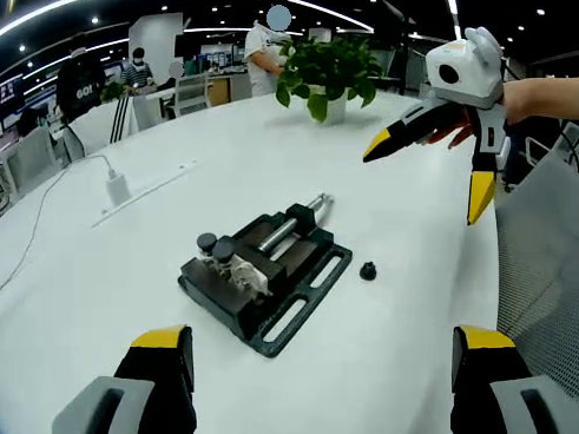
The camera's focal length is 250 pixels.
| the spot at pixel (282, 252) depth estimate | 0.25 m |
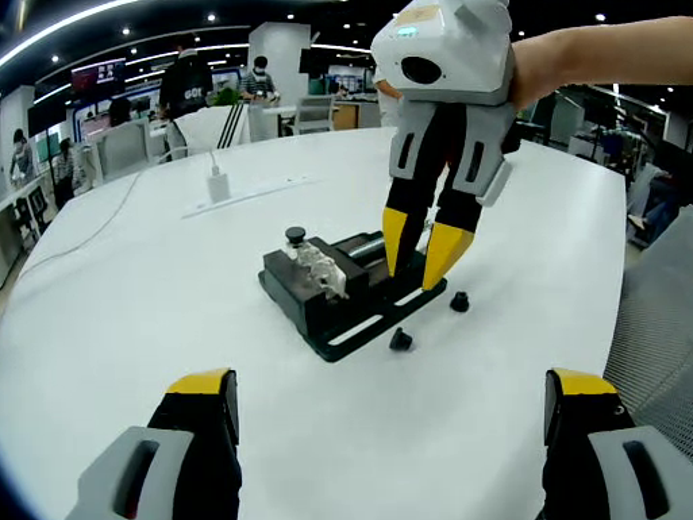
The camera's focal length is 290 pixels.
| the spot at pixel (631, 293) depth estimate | 0.24 m |
